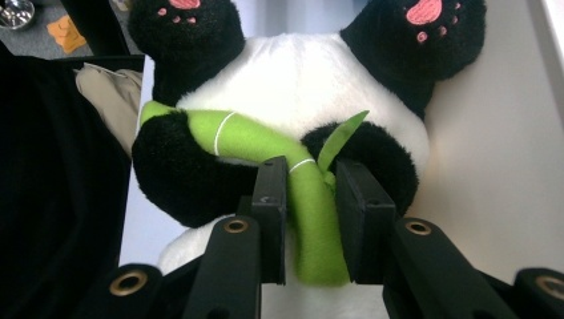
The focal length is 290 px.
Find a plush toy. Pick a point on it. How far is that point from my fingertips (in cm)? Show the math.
Where the fingertips would meet: at (304, 176), depth ~ 11.2 cm
Plush toy: at (315, 99), depth ~ 12.9 cm
Ahead = object depth - fingertip depth = 12.9 - 11.2 = 1.7 cm
Right of the fingertips ~ 0.6 cm
Down from the fingertips ~ -3.3 cm
Total distance = sqrt(ahead**2 + right**2 + down**2) = sqrt(1.7**2 + 0.6**2 + (-3.3)**2) = 3.8 cm
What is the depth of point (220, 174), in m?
0.107
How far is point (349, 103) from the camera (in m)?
0.129
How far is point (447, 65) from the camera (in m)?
0.123
